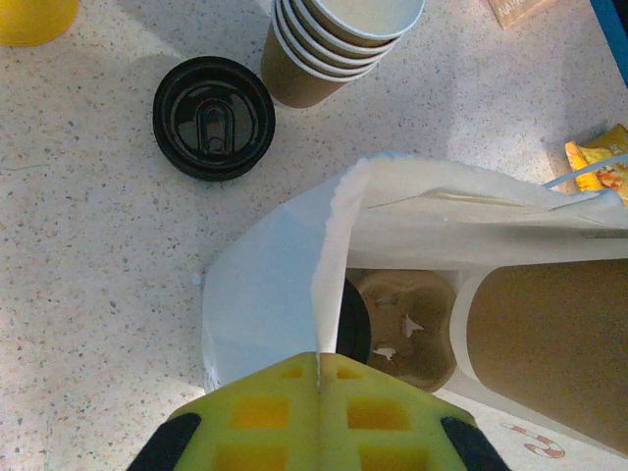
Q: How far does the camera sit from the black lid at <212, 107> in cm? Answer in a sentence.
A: That's 30.2 centimetres.
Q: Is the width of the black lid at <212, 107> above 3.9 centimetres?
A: yes
